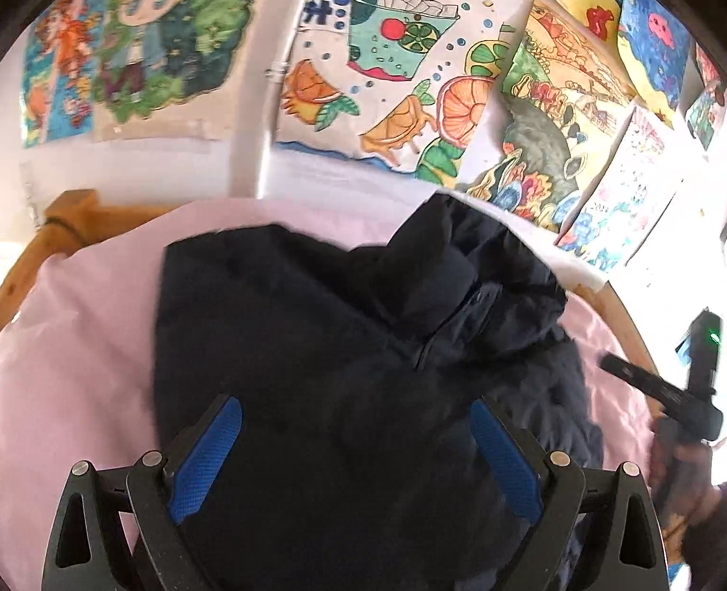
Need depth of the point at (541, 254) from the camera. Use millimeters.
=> 505 mm.
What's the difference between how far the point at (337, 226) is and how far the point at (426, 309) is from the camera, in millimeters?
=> 111 mm.
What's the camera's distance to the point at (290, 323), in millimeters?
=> 215 mm.
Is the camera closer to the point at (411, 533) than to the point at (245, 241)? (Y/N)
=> Y.
